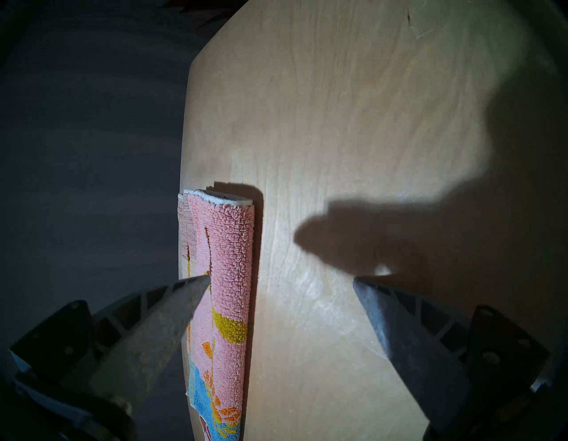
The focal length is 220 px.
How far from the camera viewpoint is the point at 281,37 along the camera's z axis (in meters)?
0.164

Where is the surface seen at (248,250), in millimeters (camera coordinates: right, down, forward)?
(-28, 28, 187)

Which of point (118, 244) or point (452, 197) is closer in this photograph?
point (452, 197)

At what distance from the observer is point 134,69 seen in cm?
66.4

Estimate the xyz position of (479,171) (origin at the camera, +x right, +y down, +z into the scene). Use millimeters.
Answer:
(78, -19, 73)

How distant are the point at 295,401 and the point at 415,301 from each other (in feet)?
0.508

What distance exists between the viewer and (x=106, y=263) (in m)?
0.776

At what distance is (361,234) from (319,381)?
0.363 ft

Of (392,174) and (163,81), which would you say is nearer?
(392,174)

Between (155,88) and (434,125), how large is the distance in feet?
3.124

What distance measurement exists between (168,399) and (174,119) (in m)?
1.461

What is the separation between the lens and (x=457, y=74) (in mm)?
74

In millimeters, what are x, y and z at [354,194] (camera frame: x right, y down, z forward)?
(41, -13, 119)

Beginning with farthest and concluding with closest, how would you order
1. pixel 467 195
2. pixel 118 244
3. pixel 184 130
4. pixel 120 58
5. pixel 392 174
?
pixel 118 244
pixel 120 58
pixel 184 130
pixel 392 174
pixel 467 195

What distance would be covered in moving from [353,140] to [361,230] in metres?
0.050

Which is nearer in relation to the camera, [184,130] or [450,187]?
[450,187]

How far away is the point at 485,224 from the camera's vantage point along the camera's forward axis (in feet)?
0.236

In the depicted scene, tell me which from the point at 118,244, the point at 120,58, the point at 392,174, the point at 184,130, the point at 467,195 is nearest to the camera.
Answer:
the point at 467,195

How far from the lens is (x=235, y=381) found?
0.684 feet

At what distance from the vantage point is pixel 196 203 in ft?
0.752

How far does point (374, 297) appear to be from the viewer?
0.090 meters

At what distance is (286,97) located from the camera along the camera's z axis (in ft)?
0.531

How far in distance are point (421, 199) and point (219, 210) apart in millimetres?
138
